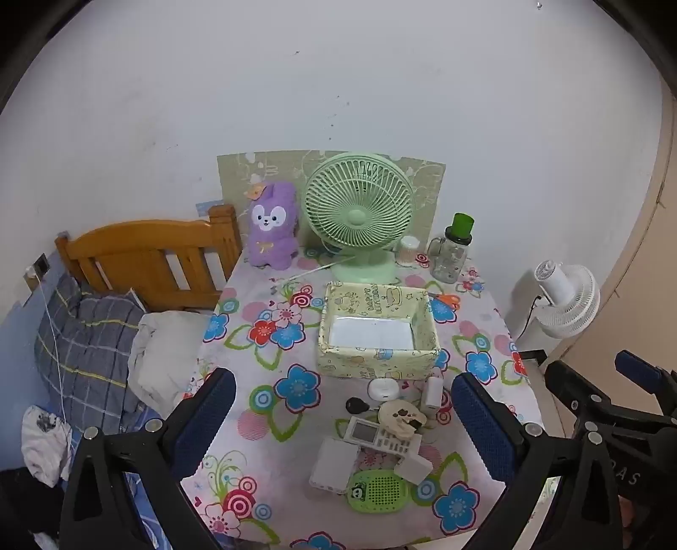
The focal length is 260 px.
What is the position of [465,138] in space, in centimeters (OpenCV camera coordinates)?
(31.8, -40.6, 52.5)

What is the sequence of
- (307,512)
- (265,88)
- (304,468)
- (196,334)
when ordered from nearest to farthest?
(307,512) → (304,468) → (265,88) → (196,334)

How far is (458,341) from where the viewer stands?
20.84 inches

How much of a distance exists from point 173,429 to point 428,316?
0.446 m

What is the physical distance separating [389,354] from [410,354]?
0.034 metres

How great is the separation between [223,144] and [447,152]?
1.883 ft

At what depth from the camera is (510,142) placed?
1.678 ft

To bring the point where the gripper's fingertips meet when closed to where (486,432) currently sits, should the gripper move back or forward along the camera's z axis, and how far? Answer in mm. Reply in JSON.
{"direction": "back", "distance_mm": 55}

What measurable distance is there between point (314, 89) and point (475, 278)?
66.5 cm

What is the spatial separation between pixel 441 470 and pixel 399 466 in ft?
0.278

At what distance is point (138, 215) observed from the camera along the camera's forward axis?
636mm

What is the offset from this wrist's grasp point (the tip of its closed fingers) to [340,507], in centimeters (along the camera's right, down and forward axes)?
(-0.1, 28.0, 16.2)

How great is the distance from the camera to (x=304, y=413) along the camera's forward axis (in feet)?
1.331

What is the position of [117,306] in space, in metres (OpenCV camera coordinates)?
(-0.853, 0.040, 0.719)

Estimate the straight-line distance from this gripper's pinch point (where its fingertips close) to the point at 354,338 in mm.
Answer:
391

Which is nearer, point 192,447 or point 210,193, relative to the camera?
point 192,447

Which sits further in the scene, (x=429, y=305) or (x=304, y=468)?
(x=429, y=305)

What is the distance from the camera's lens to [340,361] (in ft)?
1.350

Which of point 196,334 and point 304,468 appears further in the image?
point 196,334

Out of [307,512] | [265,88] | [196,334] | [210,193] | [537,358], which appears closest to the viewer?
[307,512]

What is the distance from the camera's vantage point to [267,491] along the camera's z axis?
0.992 ft

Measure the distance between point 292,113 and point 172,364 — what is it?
65.6 cm

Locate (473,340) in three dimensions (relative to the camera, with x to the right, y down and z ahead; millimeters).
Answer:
(300, 101, 532)

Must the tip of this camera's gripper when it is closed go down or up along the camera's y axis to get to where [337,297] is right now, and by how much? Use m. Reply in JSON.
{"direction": "up", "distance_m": 0.031}

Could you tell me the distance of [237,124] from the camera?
50.0 cm

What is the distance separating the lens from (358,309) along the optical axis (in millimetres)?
535

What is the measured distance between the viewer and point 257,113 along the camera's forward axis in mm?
486
